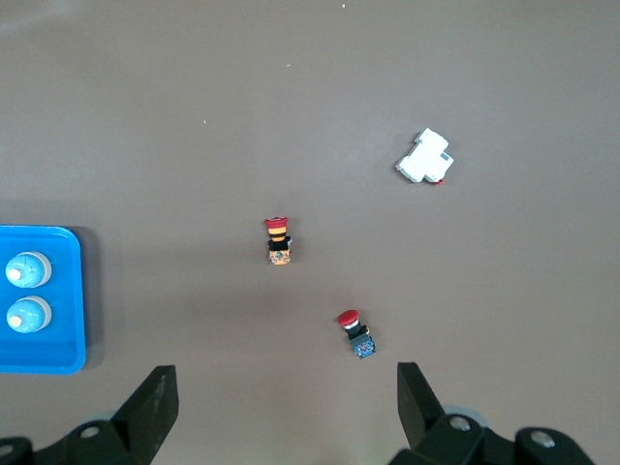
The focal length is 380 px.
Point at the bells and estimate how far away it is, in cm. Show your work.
Location: (26, 269)
Endpoints: (28, 251), (28, 288)
Apparent span = 288 - 251 = 37 px
Physical span ≈ 6.4 cm
Distance = focal length · physical span / apparent span = 380 · 6.4 / 37 = 65.7 cm
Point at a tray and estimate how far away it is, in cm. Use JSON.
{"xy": [58, 301], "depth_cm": 67.6}
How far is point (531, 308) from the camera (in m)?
0.654
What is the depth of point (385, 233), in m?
0.646
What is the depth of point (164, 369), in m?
0.145
